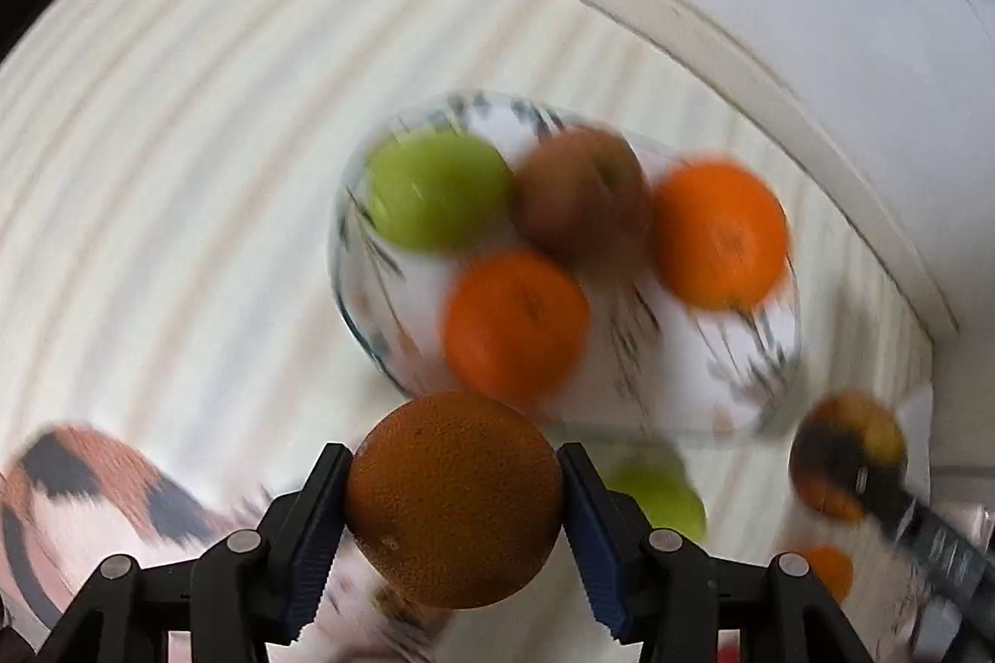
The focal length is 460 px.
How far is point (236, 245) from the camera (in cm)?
20.9
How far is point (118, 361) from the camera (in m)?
0.191
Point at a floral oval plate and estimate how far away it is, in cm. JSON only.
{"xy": [664, 366], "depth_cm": 23.5}
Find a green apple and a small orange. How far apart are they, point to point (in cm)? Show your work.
Green apple: at (437, 188), depth ≈ 17.1 cm
Small orange: at (718, 238), depth ≈ 18.1 cm
Gap across the image ≈ 12.8 cm
Depth gap = 18.1 − 17.1 = 1.0 cm
Total distance = √(gap across the image² + depth gap²) = √(12.8² + 1.0²) = 12.8 cm
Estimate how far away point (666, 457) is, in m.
0.239
